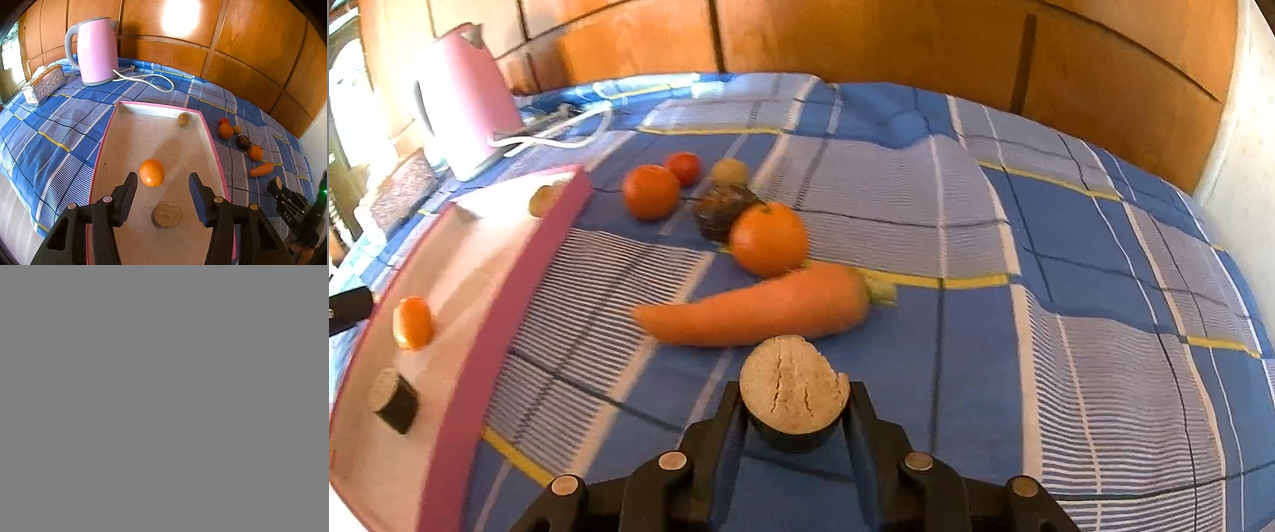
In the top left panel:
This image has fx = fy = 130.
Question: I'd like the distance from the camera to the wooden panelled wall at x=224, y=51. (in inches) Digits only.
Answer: 13.3

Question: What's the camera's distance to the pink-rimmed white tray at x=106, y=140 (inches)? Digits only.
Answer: 7.5

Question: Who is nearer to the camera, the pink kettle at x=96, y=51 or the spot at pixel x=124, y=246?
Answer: spot at pixel x=124, y=246

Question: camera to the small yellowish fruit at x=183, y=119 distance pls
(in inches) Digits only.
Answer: 10.3

